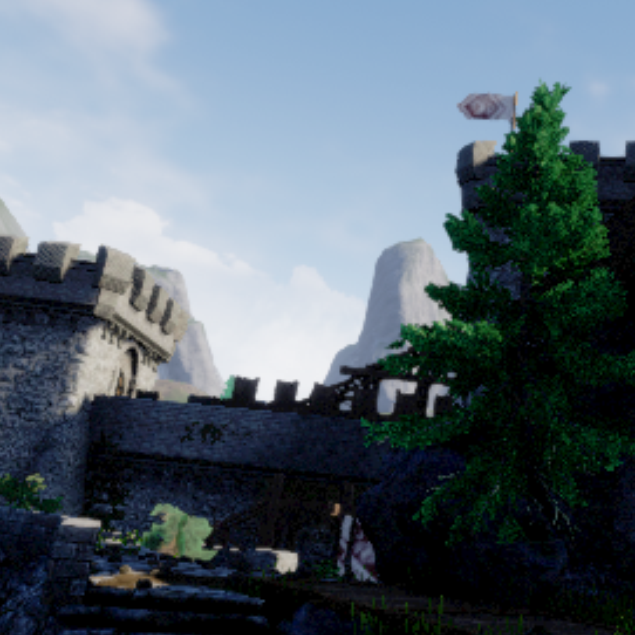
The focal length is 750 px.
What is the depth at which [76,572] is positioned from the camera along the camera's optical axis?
358 inches

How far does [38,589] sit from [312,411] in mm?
27130

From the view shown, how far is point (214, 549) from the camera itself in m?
21.4

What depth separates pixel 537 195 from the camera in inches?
483

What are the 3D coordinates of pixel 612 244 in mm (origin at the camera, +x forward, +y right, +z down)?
(15486, 6486, -1588)

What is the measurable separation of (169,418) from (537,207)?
28.8 metres

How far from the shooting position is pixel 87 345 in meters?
38.2

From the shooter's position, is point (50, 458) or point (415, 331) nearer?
point (415, 331)

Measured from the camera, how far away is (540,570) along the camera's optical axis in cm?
1047

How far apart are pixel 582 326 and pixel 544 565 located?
394cm

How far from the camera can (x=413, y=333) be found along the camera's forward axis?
38.5ft

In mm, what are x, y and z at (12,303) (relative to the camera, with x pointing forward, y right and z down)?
(38641, -13811, -679)

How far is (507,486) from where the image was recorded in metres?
11.1

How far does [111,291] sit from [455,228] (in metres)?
27.9

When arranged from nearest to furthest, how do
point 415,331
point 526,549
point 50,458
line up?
point 526,549
point 415,331
point 50,458

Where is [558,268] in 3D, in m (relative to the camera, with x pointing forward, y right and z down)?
(12.59, 4.27, -0.86)

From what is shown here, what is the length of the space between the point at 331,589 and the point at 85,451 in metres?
28.9

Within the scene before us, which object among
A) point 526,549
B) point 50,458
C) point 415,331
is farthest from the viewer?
point 50,458

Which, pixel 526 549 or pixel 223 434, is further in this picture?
pixel 223 434

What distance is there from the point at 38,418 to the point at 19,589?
27.7 metres

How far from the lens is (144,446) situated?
3764cm

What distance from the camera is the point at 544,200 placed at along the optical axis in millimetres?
12309
